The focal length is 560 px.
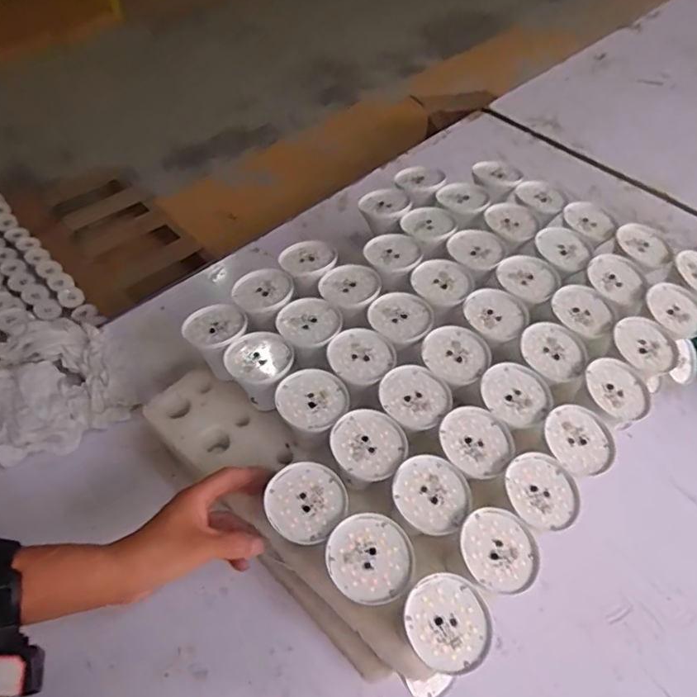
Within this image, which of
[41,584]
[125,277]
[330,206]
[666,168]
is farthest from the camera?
[125,277]

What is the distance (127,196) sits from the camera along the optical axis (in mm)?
1889

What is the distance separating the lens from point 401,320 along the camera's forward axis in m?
0.574

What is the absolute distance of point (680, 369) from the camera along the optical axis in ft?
2.319

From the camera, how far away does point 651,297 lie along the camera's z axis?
605mm

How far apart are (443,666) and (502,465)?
0.561ft

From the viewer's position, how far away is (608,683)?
1.794 ft

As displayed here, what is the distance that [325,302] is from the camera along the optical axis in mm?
580

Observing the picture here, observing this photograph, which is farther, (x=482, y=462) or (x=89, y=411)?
(x=89, y=411)

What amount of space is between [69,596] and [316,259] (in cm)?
40.3

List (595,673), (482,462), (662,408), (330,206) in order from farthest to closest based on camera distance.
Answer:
1. (330,206)
2. (662,408)
3. (595,673)
4. (482,462)

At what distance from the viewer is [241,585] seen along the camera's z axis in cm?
56.3

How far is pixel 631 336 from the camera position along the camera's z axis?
574mm

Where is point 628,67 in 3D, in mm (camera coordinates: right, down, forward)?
(623, -630, 1311)

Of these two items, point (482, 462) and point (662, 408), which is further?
point (662, 408)

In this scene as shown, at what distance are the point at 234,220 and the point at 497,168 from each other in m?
1.403

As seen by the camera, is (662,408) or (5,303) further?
(5,303)

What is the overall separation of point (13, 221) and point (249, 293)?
1286mm

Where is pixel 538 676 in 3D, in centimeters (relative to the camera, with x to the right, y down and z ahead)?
(18.1, 31.6, 54.0)

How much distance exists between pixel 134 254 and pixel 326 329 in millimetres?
1511

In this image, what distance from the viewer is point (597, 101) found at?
1210mm

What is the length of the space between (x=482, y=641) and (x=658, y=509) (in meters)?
0.357

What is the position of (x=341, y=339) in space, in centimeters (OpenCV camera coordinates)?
(-0.8, -0.8, 55.1)
